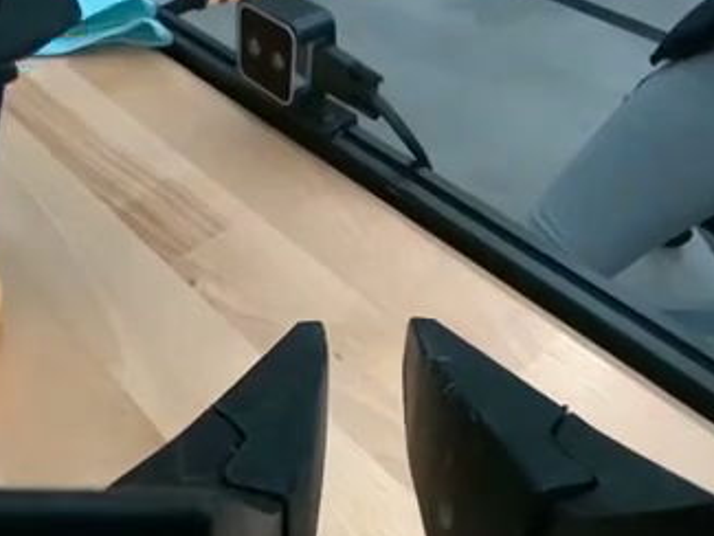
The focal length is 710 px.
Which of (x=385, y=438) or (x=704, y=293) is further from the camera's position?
(x=704, y=293)

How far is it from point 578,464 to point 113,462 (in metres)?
0.203

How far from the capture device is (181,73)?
0.395 m

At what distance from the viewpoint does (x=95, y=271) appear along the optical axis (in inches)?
11.50

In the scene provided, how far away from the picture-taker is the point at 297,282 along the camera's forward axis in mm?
291

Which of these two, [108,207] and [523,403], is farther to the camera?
[108,207]

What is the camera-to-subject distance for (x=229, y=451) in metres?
0.066

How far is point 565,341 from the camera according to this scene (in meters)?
0.274

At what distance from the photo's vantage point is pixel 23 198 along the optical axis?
1.056 feet

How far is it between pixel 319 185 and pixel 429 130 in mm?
1400

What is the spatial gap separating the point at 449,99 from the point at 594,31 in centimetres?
54.5

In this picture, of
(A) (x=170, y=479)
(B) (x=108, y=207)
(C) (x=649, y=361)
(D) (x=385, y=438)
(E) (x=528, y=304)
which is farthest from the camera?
(B) (x=108, y=207)

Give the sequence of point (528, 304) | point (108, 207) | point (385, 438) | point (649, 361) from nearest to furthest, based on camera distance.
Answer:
point (385, 438) < point (649, 361) < point (528, 304) < point (108, 207)

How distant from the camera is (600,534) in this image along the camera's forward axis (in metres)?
0.051

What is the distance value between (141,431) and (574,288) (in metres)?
0.171

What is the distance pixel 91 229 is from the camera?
1.015 feet

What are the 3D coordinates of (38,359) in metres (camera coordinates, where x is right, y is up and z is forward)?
(-0.121, -0.034, 0.262)

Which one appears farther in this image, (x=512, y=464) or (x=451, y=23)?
(x=451, y=23)

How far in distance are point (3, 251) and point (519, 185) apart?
4.487 feet

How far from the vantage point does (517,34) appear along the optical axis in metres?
1.994

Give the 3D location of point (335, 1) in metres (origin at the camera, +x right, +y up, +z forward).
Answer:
(-0.069, 0.815, 2.132)

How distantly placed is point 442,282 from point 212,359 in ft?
0.319

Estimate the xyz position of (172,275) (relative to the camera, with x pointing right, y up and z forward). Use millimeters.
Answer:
(-77, -3, 291)
